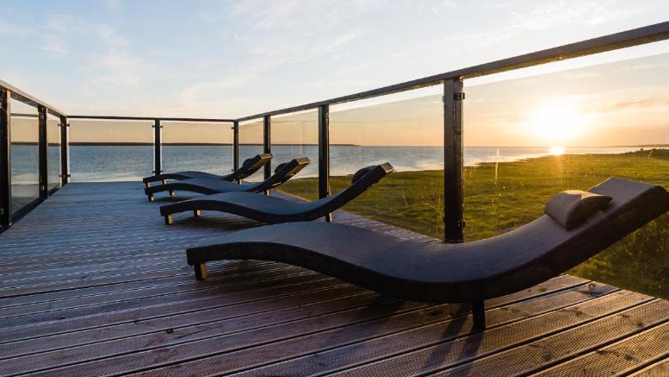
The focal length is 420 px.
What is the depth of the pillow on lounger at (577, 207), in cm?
166.0
